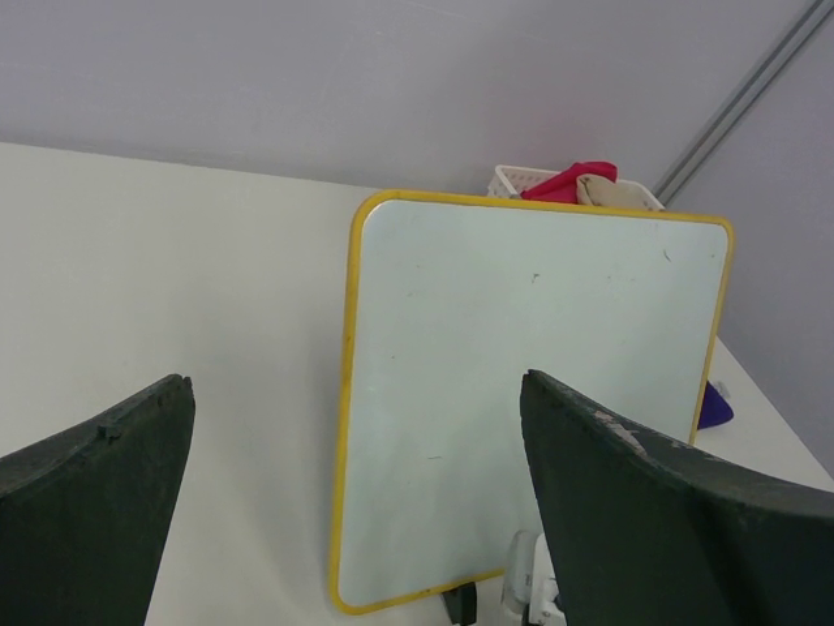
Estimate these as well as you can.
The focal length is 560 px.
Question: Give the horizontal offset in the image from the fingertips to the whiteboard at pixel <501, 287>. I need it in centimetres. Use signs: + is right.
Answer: 9.4

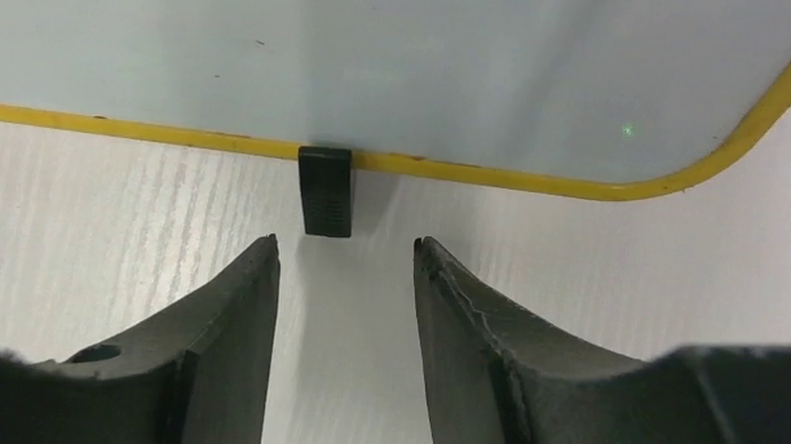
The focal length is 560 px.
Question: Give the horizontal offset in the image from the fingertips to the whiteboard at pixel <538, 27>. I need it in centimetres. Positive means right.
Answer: 3.7

